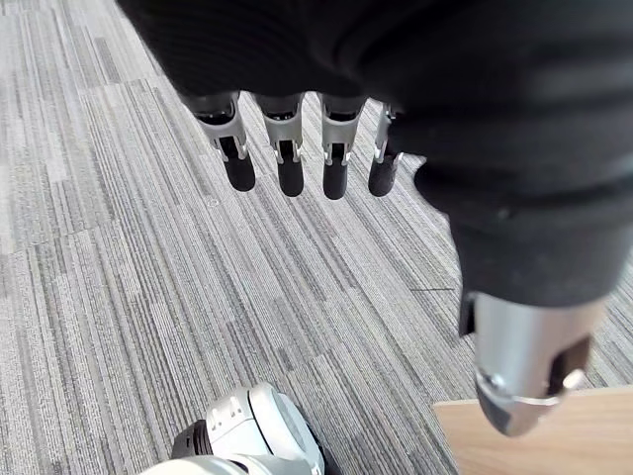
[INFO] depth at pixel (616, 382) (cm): 67.6
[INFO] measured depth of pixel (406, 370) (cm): 60.8
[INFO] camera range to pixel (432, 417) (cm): 57.3
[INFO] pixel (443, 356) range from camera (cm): 63.5
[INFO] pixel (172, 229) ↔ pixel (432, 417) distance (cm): 66.2
